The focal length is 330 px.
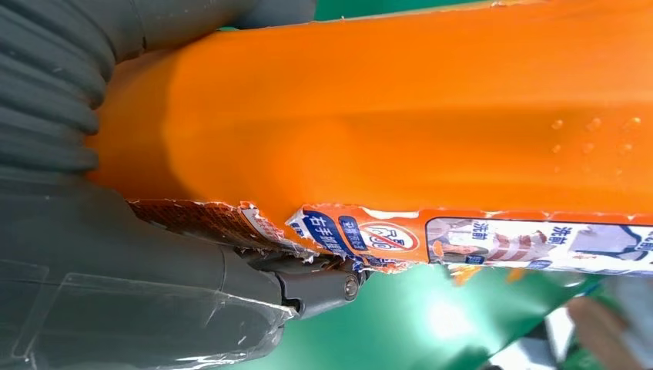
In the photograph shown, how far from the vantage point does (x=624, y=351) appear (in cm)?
60.4

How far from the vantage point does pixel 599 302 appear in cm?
67.0

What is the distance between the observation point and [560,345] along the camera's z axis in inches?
28.42

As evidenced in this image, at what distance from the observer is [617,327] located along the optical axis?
2.074 feet

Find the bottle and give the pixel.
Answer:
[401,124]
